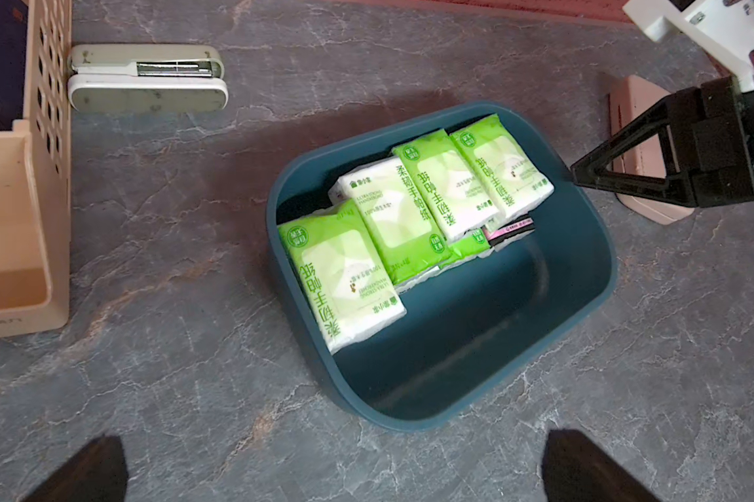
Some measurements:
The storage box seen at 491,313 reaches the green-and-white packet seen at 452,190 after moving, by the camera's directions, 4.0 cm to the left, 8.8 cm up and 3.5 cm back.
Left/right direction to push the storage box seen at 491,313 to the green packet seen at 356,304: left.
Vertical direction of the green packet seen at 356,304 from the green-and-white packet seen at 452,190 in the frame: down
